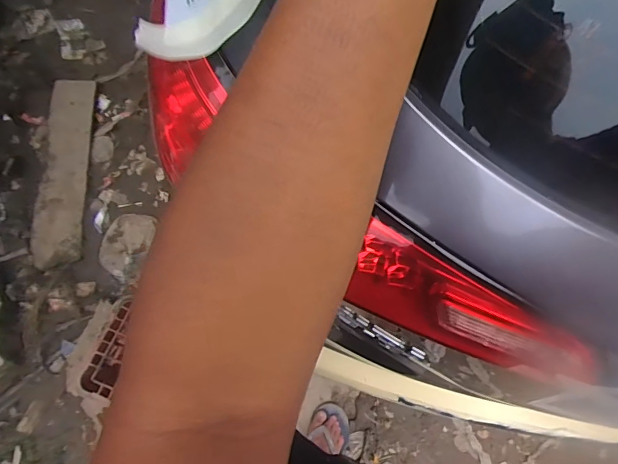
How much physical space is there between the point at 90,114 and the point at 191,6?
144.3 cm

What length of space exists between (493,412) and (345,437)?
597mm

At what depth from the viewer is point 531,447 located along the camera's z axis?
129.8cm

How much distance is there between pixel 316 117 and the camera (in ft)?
0.49

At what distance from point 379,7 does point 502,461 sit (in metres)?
1.49

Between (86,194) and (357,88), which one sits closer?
(357,88)

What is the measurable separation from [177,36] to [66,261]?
4.233ft

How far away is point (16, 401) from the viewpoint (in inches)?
46.28

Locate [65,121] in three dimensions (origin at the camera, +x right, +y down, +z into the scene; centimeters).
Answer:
(-82.7, -37.5, 141.6)

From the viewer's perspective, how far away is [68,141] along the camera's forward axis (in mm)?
1396

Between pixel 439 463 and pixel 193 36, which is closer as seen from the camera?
pixel 193 36

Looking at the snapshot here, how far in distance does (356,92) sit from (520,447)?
149.5 cm

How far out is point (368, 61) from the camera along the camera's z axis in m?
0.15

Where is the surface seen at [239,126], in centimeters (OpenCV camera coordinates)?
(-2.6, -3.9, 15.4)

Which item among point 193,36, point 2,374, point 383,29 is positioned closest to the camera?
point 383,29

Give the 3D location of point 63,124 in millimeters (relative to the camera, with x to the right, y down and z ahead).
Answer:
(-832, -363, 1415)

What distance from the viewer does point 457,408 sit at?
0.79m

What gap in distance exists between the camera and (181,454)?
15.2 cm

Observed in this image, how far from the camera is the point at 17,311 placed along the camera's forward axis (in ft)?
3.96

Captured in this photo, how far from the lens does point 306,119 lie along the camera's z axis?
0.15 m

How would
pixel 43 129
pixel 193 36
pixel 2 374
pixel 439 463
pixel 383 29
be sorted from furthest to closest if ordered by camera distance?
pixel 43 129 → pixel 439 463 → pixel 2 374 → pixel 193 36 → pixel 383 29

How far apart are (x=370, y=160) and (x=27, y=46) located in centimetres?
180.4

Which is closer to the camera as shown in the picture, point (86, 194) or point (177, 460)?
point (177, 460)
